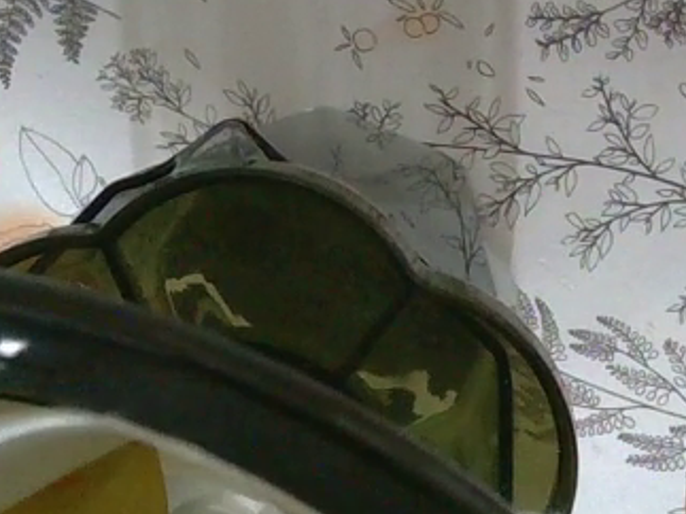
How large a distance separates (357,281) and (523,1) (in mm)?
117

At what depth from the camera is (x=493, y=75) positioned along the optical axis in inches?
7.87

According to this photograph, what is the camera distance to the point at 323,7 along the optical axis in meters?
0.20

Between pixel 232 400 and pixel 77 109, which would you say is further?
pixel 77 109

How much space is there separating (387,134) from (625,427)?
97 millimetres

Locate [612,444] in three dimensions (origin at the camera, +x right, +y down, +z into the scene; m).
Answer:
(0.070, 0.048, 0.216)

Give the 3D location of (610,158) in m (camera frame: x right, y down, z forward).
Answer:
(0.067, -0.024, 0.200)

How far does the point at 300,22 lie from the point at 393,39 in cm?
2.4

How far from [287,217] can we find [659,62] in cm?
12.7

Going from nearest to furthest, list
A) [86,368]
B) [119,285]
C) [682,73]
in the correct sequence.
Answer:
[86,368], [119,285], [682,73]

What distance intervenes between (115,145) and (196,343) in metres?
0.18

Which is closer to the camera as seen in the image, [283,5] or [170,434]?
[170,434]

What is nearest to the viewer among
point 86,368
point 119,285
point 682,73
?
point 86,368

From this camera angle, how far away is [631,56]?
0.19m

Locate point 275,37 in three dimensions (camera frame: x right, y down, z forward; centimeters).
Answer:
(-1.7, -5.5, 20.5)

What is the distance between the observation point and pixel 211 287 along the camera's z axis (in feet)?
0.36

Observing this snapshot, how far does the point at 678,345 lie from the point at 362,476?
18.0 cm

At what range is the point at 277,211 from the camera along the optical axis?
0.11 m

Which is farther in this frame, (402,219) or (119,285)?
(402,219)

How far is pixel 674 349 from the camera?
0.684 ft

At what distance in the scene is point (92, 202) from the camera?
0.22 metres

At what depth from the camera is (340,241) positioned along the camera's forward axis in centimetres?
10.9

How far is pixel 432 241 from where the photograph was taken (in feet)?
0.69
